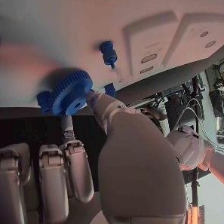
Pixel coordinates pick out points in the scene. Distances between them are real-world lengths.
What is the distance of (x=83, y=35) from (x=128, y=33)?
41mm

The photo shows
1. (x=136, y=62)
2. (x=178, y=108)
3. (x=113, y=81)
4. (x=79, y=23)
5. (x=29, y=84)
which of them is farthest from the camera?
(x=178, y=108)

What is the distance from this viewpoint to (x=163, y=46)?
4.70 inches

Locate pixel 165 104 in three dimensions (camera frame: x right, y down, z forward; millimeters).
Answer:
(731, -102, 1316)

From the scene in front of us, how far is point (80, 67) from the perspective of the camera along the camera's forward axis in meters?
0.118

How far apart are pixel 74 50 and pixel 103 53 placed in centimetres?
2.9

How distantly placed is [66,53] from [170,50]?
0.465ft

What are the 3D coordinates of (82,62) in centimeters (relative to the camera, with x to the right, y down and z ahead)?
(-3.2, -4.7, 11.1)

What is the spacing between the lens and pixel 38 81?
97mm

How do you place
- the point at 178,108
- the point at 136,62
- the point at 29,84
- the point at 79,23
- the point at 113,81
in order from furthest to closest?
the point at 178,108, the point at 113,81, the point at 136,62, the point at 29,84, the point at 79,23

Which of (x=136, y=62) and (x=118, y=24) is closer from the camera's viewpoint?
(x=118, y=24)

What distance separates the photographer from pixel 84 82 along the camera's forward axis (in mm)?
121

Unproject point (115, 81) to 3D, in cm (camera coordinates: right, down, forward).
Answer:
(0.8, -5.0, 20.4)

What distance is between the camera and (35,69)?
3.15 inches

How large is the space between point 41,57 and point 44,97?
6.1cm

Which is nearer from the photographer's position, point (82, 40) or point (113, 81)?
point (82, 40)

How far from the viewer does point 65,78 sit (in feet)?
0.354

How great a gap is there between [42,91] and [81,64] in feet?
0.207

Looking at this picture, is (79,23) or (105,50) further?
(105,50)

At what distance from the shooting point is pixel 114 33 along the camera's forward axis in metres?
0.090

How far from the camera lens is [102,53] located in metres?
0.103

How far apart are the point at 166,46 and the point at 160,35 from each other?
0.034 metres

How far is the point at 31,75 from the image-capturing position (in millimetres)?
83
